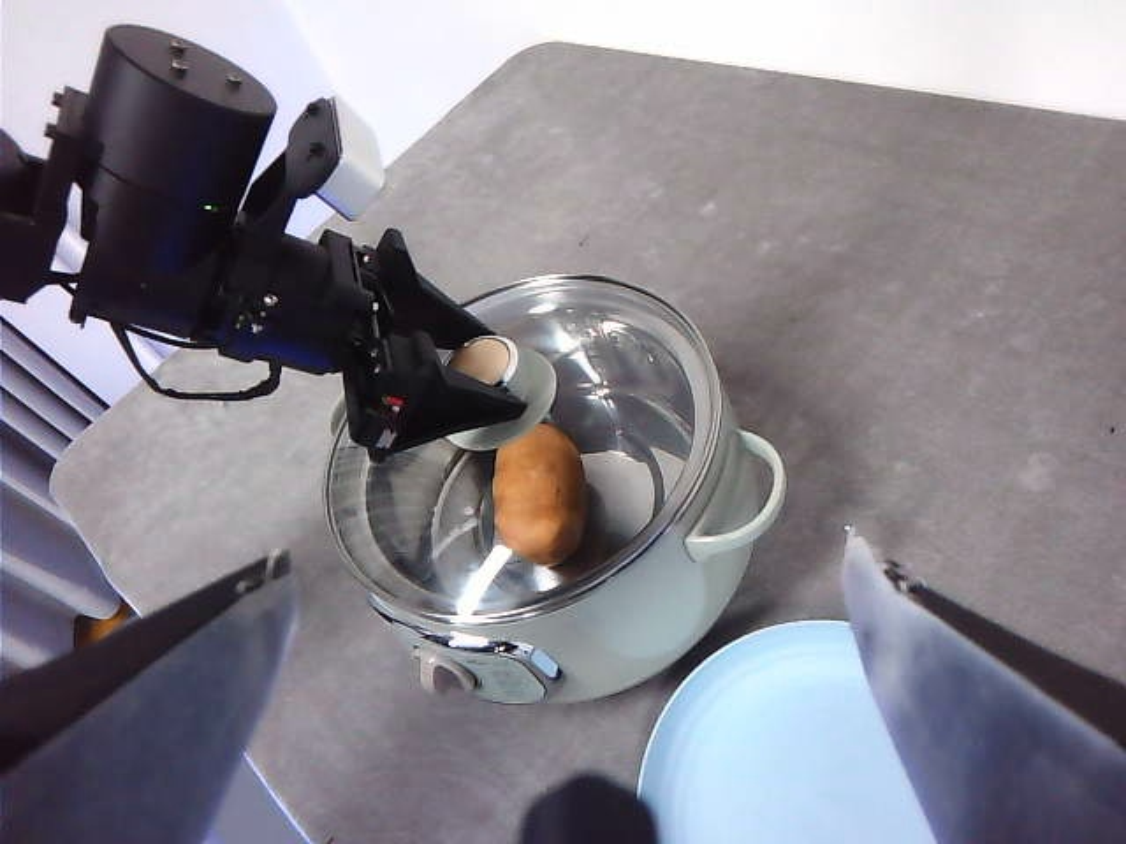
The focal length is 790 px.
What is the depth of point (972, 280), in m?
0.585
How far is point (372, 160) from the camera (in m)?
0.329
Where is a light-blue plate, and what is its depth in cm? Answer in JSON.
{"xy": [767, 751], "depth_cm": 43.6}
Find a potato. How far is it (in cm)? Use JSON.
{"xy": [537, 479], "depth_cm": 47.0}
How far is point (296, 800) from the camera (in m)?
0.507
